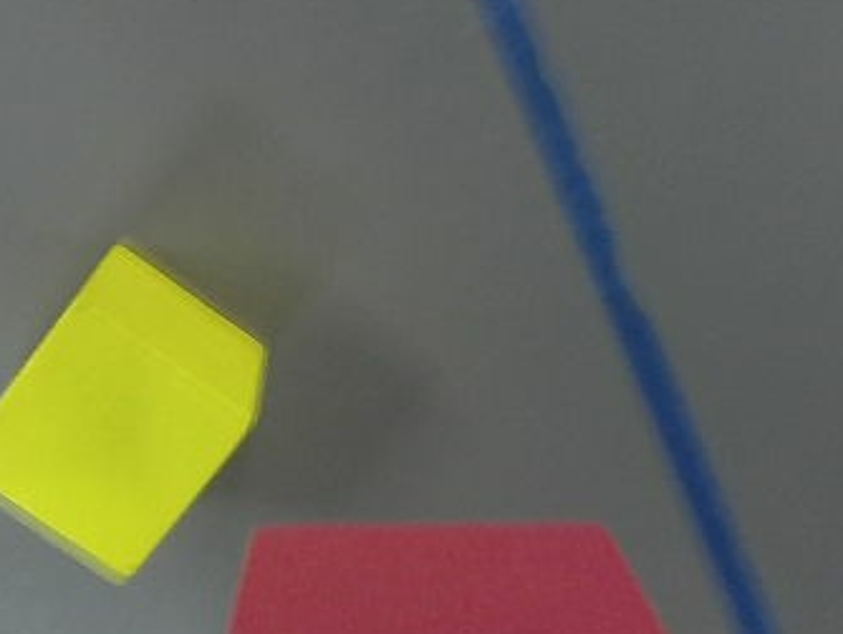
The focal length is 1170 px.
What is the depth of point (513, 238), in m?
0.313
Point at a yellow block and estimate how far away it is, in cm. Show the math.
Pixel: (137, 392)
Opposite edges: (37, 530), (207, 303)
Size in pixels = √((207 − 37)² + (530 − 303)²) = 284 px
Actual size ≈ 7.0 cm
Depth = focal length × actual size ÷ size in pixels = 1170 × 7.0 ÷ 284 = 28.8 cm
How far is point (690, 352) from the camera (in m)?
0.320
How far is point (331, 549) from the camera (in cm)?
14.9
